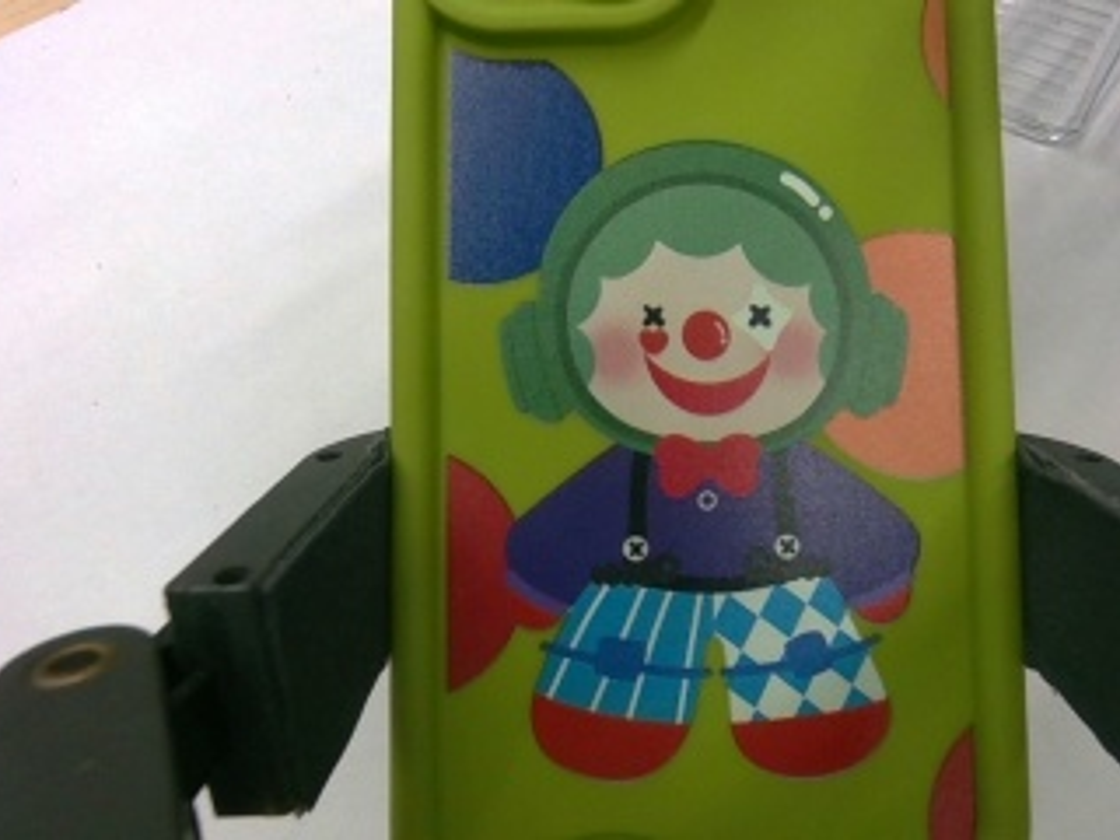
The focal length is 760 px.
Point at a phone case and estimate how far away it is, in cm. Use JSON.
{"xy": [708, 596], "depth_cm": 8.4}
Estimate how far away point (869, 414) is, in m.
0.09
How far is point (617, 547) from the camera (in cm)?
8.4
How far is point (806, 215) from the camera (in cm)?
8.6
